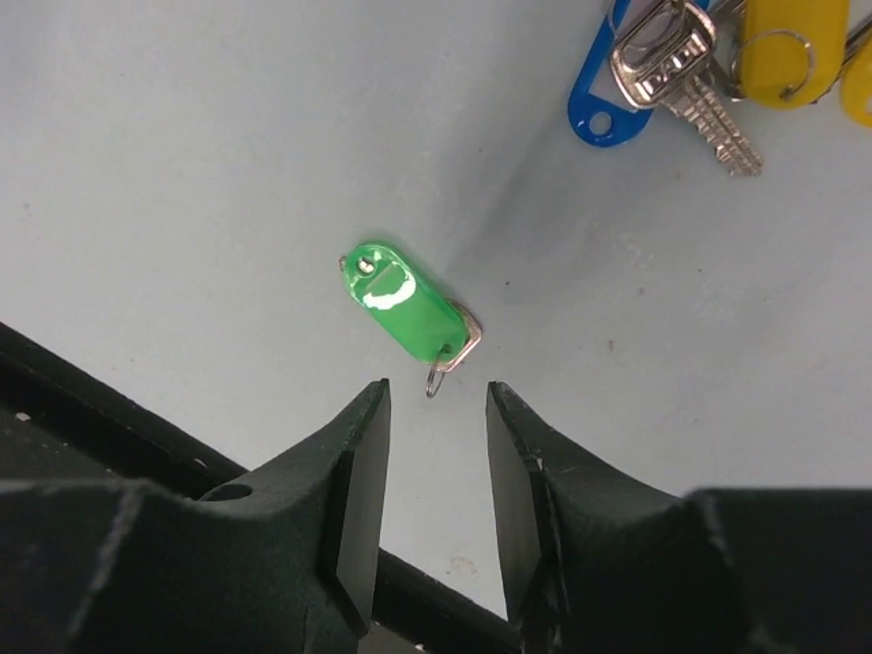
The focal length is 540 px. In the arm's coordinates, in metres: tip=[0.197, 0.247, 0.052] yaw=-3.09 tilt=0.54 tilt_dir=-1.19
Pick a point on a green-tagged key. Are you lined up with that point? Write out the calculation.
Green-tagged key: pixel (431, 326)
Spot straight below the gripper: (458, 342)
Gap right in the image: about -0.009 m
Gap up in the image: about 0.005 m
Image right, in the arm's axes = (cos(yaw), sin(yaw)) = (cos(-3.09), sin(-3.09)) = (-0.999, -0.052)
Image up, in the arm's axes = (-sin(yaw), cos(yaw)) = (0.052, -0.999)
Move = gap right * image right + gap up * image up = -0.009 * (-0.999, -0.052) + 0.005 * (0.052, -0.999) = (0.009, -0.005) m
New position = tip + move = (0.197, 0.247) + (0.009, -0.005) = (0.206, 0.242) m
Length of the move = sqrt(0.009^2 + (-0.005)^2) = 0.010 m
Lined up (within 0.02 m)? 0.010 < 0.02, so yes
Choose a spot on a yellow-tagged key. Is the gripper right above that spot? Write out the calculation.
Yellow-tagged key: pixel (792, 37)
Spot straight below the gripper: (458, 342)
Gap right in the image: about 0.082 m
Gap up in the image: about 0.088 m
Image right, in the arm's axes = (cos(yaw), sin(yaw)) = (cos(-3.09), sin(-3.09)) = (-0.999, -0.052)
Image up, in the arm's axes = (-sin(yaw), cos(yaw)) = (0.052, -0.999)
Move = gap right * image right + gap up * image up = 0.082 * (-0.999, -0.052) + 0.088 * (0.052, -0.999) = (-0.077, -0.092) m
New position = tip + move = (0.197, 0.247) + (-0.077, -0.092) = (0.120, 0.155) m
Length of the move = sqrt((-0.077)^2 + (-0.092)^2) = 0.120 m
Lined up (within 0.02 m)? 0.120 >= 0.02, so no
